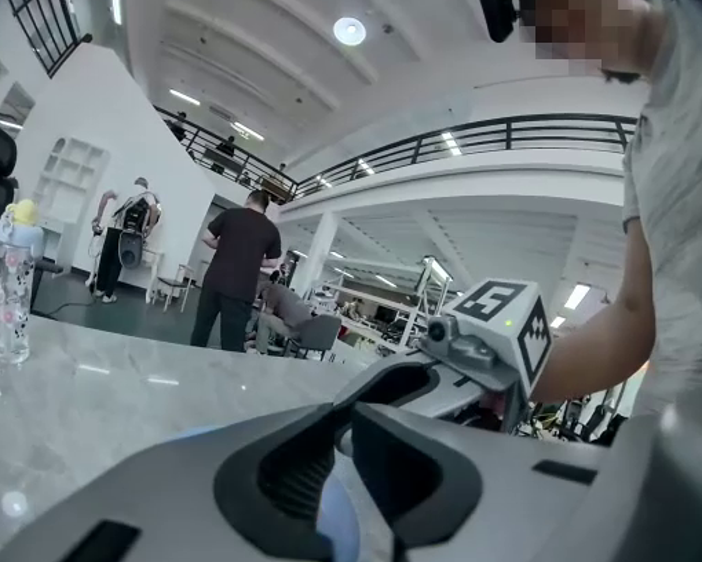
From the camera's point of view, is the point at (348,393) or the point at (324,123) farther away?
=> point at (324,123)
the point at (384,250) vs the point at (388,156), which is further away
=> point at (384,250)
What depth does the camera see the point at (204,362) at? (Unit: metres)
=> 0.42
